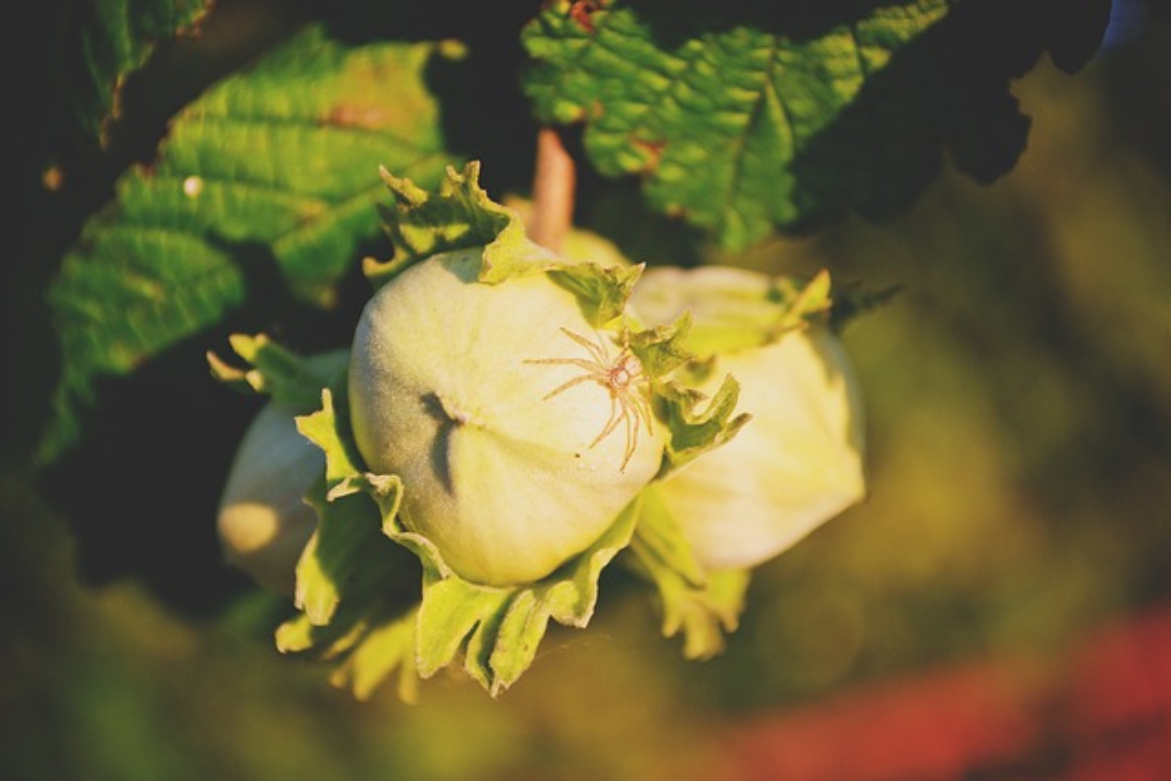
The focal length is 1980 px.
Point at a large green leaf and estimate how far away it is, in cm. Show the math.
Location: (244, 203)
Edges: (42, 445), (438, 46)
Size in pixels = sqrt((438 - 42)^2 + (445 - 46)^2) = 562 px
Physical size: about 3.5 cm
Distance from the camera = focal length * physical size / size in pixels = 1980 * 3.5 / 562 = 12.3 cm
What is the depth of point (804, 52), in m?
0.115
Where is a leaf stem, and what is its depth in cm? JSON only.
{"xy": [551, 191], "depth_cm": 12.0}
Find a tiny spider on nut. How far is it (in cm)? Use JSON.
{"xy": [615, 385], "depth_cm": 10.0}
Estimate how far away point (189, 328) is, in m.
0.125
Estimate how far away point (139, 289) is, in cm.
12.6
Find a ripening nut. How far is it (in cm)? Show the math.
Location: (500, 416)
Edges: (394, 280), (595, 540)
Size in pixels = sqrt((595 - 394)^2 + (540 - 280)^2) = 329 px
Physical size: about 1.7 cm
Distance from the camera = focal length * physical size / size in pixels = 1980 * 1.7 / 329 = 10.2 cm
